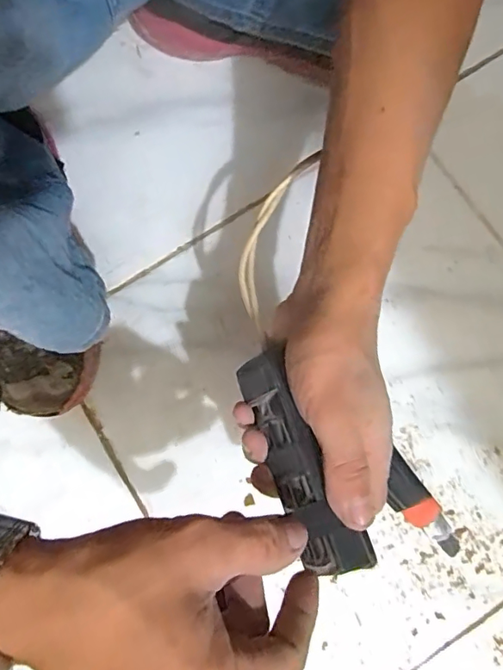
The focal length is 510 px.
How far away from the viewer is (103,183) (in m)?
0.50

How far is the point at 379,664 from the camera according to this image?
1.329ft

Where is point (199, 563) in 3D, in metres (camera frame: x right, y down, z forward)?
(-0.021, 0.093, 0.205)

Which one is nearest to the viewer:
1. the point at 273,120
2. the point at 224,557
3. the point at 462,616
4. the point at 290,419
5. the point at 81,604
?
the point at 81,604

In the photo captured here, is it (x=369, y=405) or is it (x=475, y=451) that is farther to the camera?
(x=475, y=451)

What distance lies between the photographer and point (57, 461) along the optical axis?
1.542ft

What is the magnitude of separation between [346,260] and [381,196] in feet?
0.14

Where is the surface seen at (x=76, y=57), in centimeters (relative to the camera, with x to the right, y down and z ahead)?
(-13.5, -21.4, 38.9)

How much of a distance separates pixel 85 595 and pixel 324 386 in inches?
5.73

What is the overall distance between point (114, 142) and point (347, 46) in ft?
0.95

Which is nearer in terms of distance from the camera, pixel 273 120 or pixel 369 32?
pixel 369 32

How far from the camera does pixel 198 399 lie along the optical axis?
451mm

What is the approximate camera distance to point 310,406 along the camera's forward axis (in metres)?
0.27

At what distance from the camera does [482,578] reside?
1.366 feet

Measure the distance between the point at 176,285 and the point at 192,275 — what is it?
1.7 centimetres

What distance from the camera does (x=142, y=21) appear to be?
19.59 inches

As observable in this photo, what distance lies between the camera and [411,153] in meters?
0.29

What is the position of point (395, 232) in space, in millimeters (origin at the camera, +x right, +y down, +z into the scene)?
(84, -59, 293)

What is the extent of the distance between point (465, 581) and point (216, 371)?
10.67 inches

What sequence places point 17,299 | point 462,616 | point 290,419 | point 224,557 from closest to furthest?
point 224,557 < point 17,299 < point 290,419 < point 462,616

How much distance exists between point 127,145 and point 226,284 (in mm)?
179

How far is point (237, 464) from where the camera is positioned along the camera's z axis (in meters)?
0.44

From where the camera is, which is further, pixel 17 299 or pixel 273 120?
pixel 273 120
